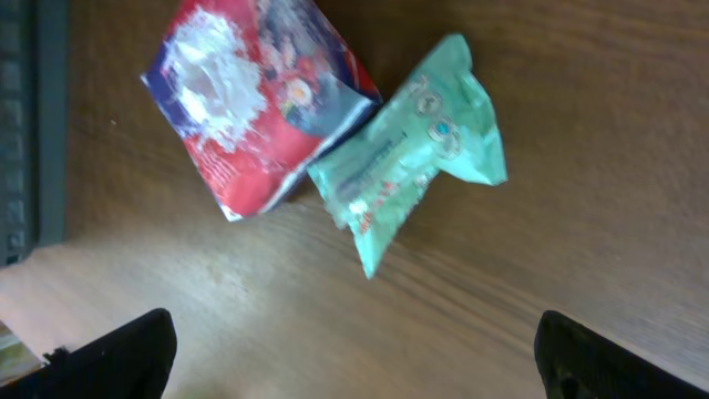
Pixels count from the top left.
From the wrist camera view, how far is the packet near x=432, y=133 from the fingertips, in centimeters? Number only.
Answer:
10.4
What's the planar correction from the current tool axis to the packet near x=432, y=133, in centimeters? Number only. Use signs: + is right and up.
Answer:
(3.7, 2.9)
